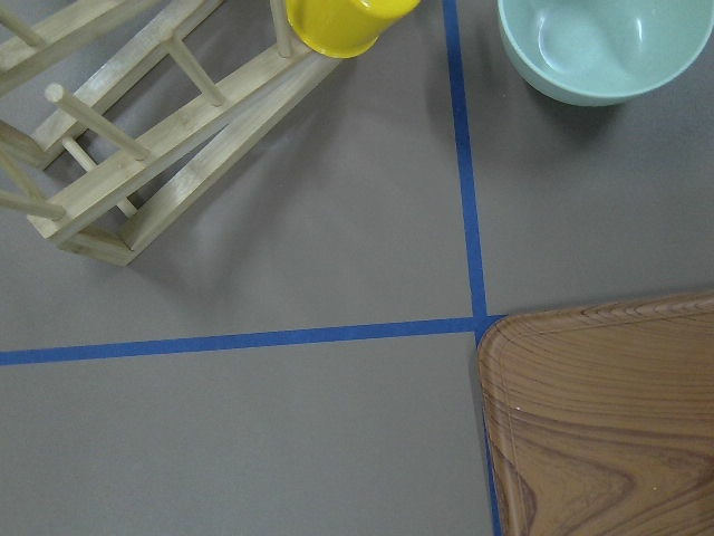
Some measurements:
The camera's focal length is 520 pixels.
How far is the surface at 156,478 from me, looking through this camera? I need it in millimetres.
Roughly 362 millimeters.
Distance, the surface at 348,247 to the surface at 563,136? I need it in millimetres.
Roughly 174 millimeters.
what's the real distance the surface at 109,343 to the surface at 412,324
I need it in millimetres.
Roughly 218 millimeters.
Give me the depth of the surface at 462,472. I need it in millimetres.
Roughly 350 millimeters.
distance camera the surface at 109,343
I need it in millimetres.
Roughly 376 millimeters.
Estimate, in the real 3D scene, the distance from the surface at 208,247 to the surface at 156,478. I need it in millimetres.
Roughly 166 millimeters.
